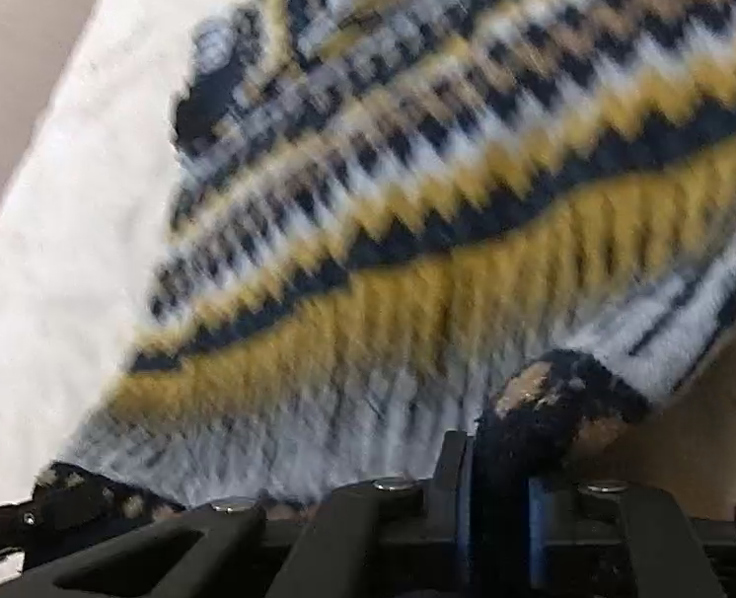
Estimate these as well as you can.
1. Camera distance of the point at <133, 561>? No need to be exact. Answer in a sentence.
The camera sees the point at <133, 561> at a depth of 8 cm.
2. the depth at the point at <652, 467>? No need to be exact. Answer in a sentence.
The camera is separated from the point at <652, 467> by 18 cm.
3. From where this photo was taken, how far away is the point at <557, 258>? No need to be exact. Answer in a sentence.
The camera sees the point at <557, 258> at a depth of 21 cm.
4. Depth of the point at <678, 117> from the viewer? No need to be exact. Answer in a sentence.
The point at <678, 117> lies at roughly 19 cm from the camera.
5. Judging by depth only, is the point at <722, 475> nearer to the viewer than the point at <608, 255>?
yes
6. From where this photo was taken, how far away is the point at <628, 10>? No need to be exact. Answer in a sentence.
The z-distance from the camera to the point at <628, 10> is 22 cm.
